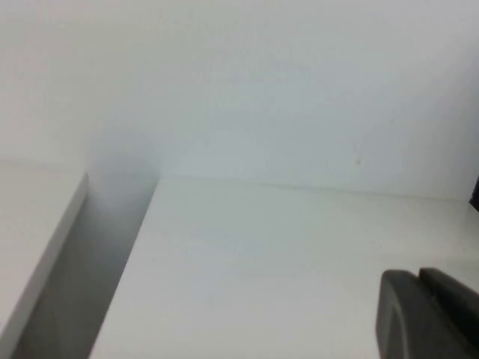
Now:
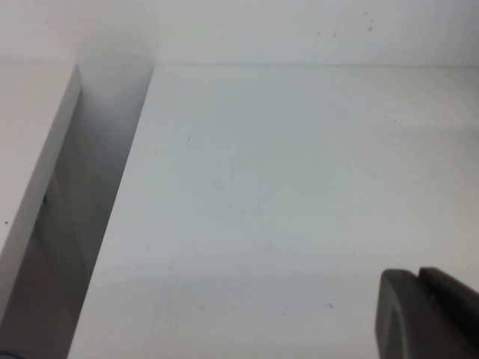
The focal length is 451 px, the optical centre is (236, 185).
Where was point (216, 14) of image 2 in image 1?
[220, 135]
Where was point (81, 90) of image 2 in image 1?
[87, 196]
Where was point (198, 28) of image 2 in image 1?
[203, 146]
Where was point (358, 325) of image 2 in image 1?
out of view
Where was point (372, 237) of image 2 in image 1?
out of view
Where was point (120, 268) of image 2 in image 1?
out of view
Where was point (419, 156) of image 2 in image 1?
hidden
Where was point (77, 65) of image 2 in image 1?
[87, 173]
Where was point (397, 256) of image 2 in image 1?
out of view
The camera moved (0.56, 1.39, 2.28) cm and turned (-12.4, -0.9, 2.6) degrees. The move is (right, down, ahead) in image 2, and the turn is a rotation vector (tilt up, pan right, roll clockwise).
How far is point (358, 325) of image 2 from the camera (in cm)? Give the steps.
Match in image 1: out of view, so can't triangulate
Depth ~ 29.3 cm
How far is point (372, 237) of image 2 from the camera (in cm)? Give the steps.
Match in image 1: out of view, so can't triangulate
Depth ~ 35.5 cm
